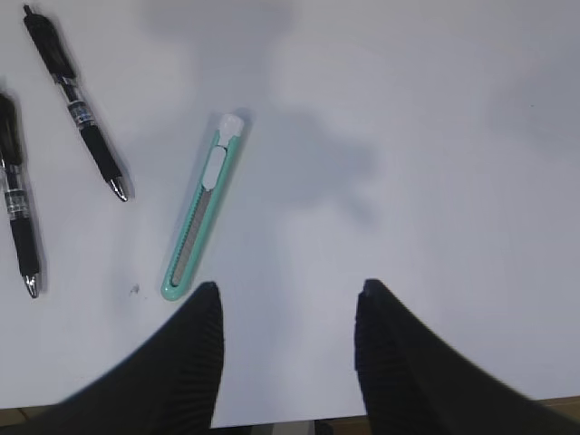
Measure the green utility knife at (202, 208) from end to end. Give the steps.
Actual size ≈ 12.7 cm
Edges: (171, 300), (235, 116)
Apparent size = √((235 - 171)² + (300 - 116)²) = 195 px
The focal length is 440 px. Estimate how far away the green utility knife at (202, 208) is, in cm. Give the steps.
Distance from the camera = focal length × actual size / apparent size = 440 × 12.7 / 195 = 28.7 cm
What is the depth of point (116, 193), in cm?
29.5
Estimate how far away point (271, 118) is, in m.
0.295
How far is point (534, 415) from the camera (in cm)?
6.2
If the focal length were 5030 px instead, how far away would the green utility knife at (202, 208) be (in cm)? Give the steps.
Distance from the camera = focal length × actual size / apparent size = 5030 × 12.7 / 195 = 327.6 cm
